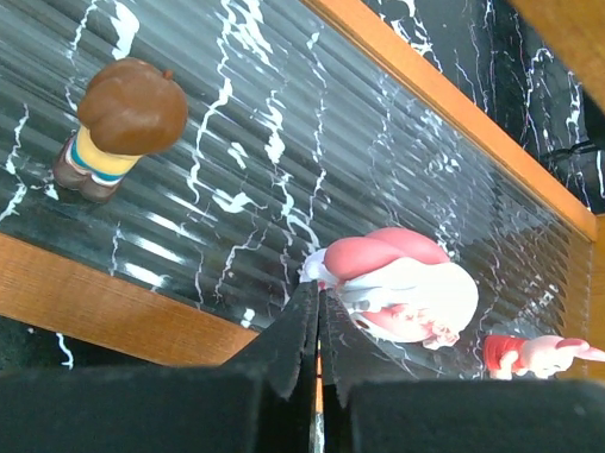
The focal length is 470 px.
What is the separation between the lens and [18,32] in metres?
0.160

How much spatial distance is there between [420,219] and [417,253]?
118mm

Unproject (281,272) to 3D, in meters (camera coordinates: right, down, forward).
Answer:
(-0.009, 0.020, 0.200)

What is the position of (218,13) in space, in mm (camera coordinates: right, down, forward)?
(-36, -93, 206)

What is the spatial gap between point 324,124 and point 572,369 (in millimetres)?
238

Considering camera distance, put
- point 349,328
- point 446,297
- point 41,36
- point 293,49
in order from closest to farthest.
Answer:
point 349,328 → point 446,297 → point 41,36 → point 293,49

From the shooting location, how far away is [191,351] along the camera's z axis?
15.0cm

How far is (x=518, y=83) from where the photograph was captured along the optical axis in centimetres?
35.0

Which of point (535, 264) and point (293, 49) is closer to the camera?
point (293, 49)

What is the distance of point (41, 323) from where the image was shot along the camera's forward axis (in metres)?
0.128

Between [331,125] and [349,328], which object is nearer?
[349,328]

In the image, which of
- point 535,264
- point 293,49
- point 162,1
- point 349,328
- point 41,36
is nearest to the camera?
point 349,328

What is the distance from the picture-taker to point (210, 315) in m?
0.157

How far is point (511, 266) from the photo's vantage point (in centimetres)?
29.7

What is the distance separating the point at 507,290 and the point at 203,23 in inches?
9.21

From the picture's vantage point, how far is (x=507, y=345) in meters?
0.226

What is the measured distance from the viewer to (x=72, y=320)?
0.434ft

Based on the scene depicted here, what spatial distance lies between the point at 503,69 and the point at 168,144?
305mm

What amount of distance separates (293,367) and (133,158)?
0.080 m

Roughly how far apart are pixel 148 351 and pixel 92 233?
4.7 centimetres

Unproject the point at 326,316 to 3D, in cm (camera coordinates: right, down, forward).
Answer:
(0.6, 2.2, 11.4)

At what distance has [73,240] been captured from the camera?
15.7 cm

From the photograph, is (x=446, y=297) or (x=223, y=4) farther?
(x=223, y=4)
